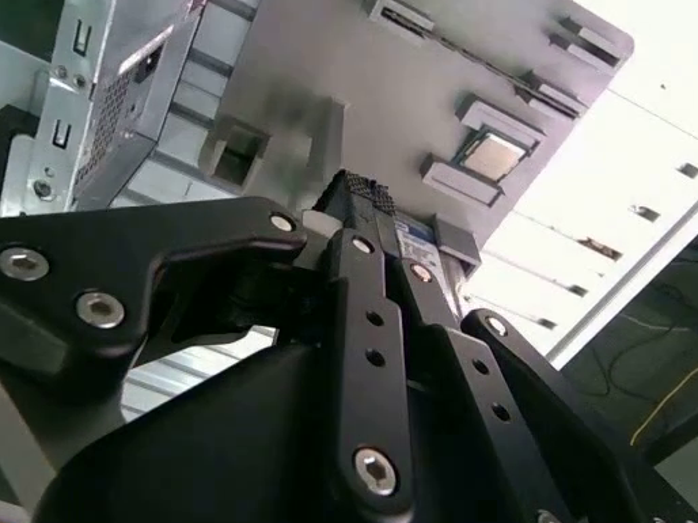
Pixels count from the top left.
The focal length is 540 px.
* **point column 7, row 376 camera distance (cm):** 6.7
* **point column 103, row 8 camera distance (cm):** 16.3
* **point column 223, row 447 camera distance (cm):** 6.6
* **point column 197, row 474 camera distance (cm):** 6.1
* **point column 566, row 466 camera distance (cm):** 9.8
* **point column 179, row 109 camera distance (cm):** 35.9
